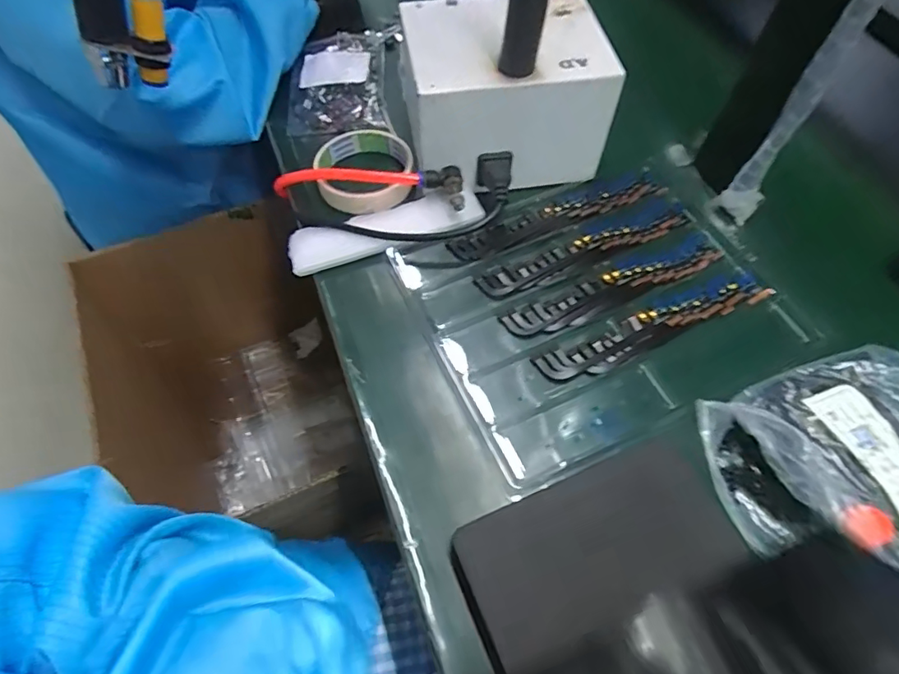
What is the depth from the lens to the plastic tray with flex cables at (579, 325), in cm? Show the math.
Edge pixels: (448, 380), (738, 235)
Actual size across the line of sight ~ 25.2 cm
Size in pixels = sqrt((738 - 448)**2 + (380 - 235)**2) = 324 px
Focal length ~ 520 px
Depth = focal length * actual size / size in pixels = 520 * 25.2 / 324 = 40.4 cm
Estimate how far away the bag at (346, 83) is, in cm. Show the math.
Edge pixels: (287, 128), (393, 128)
Actual size across the line of sight ~ 11.1 cm
Size in pixels = 393 - 287 = 106 px
Depth = focal length * actual size / size in pixels = 520 * 11.1 / 106 = 54.5 cm
